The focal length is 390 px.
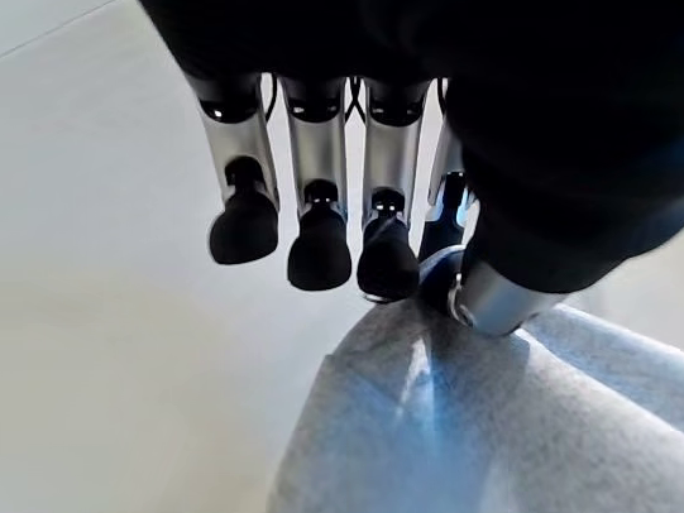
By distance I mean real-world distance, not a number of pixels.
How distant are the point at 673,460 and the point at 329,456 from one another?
0.09 meters

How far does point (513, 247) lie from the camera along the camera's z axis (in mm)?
83

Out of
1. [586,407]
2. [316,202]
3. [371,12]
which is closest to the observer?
[371,12]

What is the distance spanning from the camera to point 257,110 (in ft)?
0.43

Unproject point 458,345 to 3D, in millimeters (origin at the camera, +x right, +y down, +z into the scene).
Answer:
(41, 31, 137)

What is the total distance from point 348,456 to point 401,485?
18 mm

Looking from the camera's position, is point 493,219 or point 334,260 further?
point 334,260

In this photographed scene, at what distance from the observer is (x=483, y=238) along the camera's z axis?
9.4 centimetres

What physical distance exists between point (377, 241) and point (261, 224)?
4.0 centimetres

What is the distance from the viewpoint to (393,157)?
14.0 cm

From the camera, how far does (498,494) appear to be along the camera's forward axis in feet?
0.35

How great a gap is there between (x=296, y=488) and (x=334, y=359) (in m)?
0.04

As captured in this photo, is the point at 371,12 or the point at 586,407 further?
the point at 586,407

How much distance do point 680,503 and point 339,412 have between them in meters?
0.09

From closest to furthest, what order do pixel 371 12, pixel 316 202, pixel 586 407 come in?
pixel 371 12
pixel 586 407
pixel 316 202

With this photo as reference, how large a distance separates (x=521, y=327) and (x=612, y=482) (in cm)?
5.0

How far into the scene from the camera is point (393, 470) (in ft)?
0.39

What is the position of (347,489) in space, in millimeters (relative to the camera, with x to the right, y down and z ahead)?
(2, 69, 114)

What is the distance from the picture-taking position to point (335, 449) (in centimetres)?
12.2

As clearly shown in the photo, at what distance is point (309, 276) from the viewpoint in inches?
5.40

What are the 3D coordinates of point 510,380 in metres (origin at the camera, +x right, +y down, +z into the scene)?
(0.053, 0.039, 0.122)

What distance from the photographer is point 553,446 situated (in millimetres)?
103

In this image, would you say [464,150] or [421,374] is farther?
[421,374]
